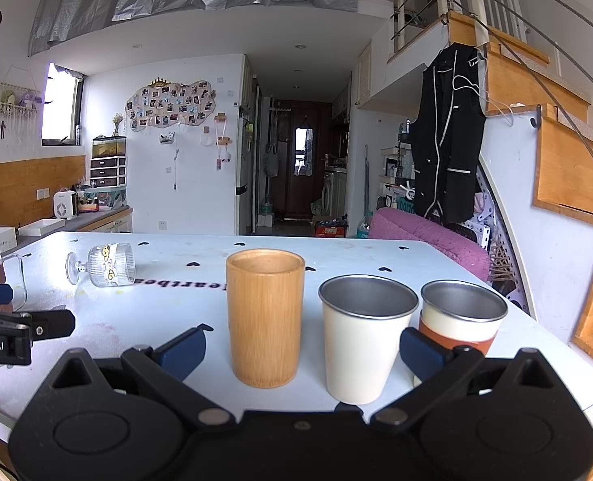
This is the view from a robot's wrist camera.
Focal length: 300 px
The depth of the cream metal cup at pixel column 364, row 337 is 0.21 m.
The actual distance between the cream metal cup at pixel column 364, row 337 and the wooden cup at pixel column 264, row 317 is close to 0.08 m.
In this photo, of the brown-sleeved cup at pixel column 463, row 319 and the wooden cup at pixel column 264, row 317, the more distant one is the wooden cup.
